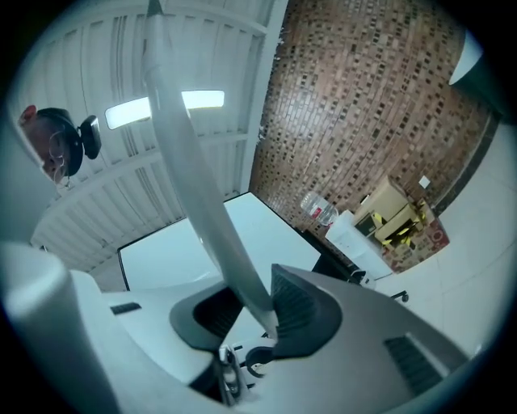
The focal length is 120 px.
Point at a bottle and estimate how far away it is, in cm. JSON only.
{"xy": [313, 203], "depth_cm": 132.0}
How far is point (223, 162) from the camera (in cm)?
225.0
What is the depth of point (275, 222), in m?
1.030
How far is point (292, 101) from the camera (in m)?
1.195
